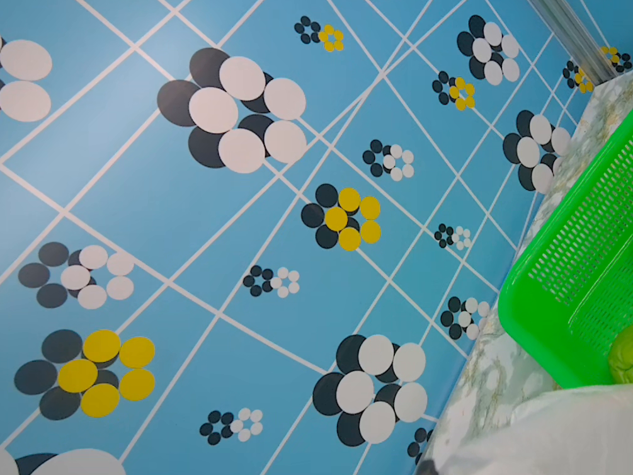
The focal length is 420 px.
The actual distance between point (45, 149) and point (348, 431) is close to four hundred seventy-eight millimetres.
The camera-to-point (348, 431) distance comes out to six hundred ten millimetres.
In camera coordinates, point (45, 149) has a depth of five hundred fifty-eight millimetres.
